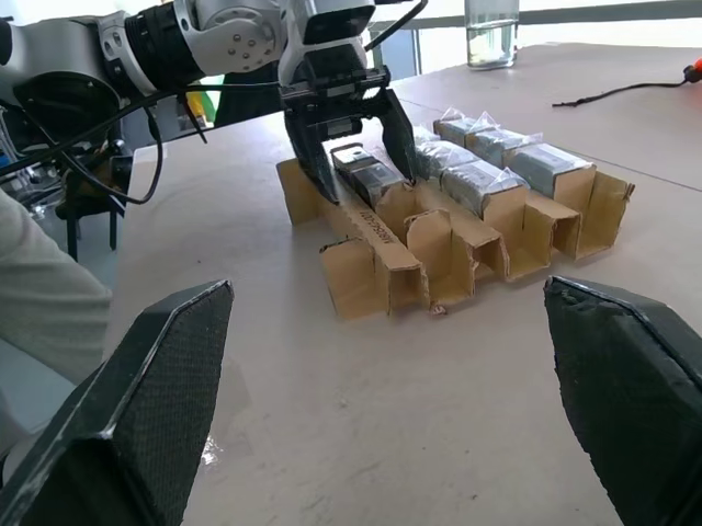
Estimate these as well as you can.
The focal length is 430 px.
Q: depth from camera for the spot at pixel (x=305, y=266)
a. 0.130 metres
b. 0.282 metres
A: b.
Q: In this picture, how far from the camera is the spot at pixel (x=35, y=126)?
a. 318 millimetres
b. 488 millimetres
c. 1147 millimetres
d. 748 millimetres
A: a.
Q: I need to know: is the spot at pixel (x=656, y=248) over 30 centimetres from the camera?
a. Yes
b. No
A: b.
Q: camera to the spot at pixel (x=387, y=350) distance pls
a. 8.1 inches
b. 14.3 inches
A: a.
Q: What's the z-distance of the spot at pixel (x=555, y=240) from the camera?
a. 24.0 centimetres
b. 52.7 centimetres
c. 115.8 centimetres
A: a.
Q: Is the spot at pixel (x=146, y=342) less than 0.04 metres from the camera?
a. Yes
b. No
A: b.
